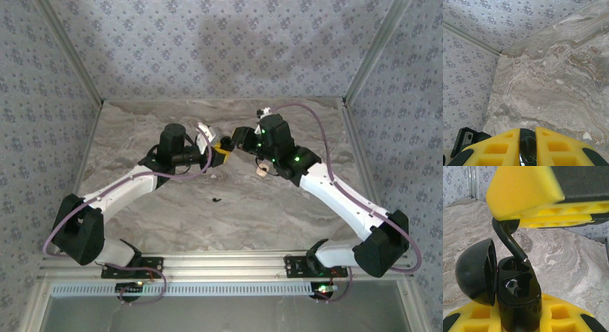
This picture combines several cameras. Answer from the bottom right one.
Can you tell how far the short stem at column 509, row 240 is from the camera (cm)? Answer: approx. 7.4 cm
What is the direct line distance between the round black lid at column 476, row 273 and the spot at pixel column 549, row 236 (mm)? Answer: approx. 535 mm
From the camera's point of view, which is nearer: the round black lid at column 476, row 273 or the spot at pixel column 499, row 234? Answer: the round black lid at column 476, row 273
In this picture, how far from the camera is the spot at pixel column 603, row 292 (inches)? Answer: approx. 16.4 in
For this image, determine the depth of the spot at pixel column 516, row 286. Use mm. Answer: approx. 71 mm
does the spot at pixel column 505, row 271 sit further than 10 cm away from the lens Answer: no
